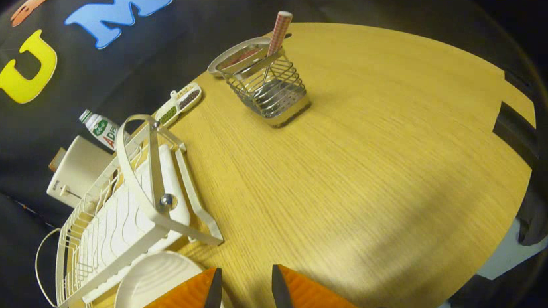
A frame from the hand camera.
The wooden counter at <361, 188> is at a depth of 18.3 cm.
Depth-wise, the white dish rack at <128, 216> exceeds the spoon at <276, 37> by 13.8 cm.
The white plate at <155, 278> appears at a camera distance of 19.2 cm.
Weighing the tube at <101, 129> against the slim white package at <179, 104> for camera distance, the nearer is the tube.
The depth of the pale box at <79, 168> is 35.3 cm.
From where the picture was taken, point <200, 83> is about 56.0 cm away.
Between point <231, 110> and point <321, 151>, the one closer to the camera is point <321, 151>.
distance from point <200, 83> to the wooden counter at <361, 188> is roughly 53.9 cm
